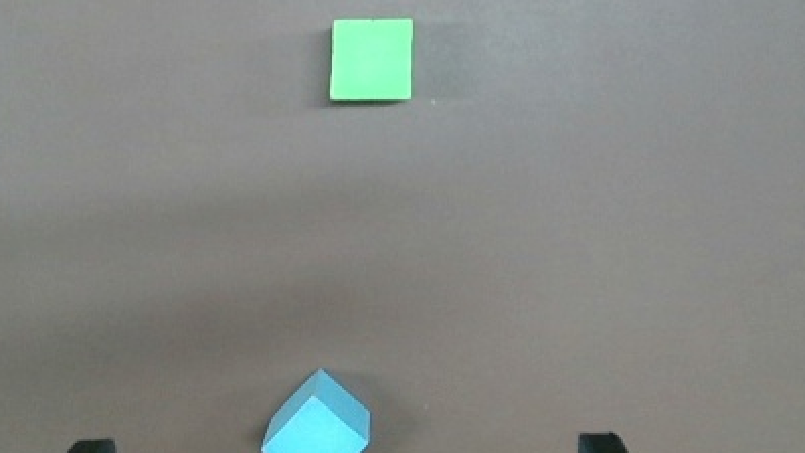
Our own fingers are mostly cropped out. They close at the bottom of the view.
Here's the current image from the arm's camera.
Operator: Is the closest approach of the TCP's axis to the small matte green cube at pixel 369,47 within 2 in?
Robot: no
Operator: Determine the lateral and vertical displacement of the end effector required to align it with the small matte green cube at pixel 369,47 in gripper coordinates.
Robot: It's 1 cm left and 9 cm up in the gripper's frame.
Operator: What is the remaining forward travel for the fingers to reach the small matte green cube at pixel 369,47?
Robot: 43 cm more.
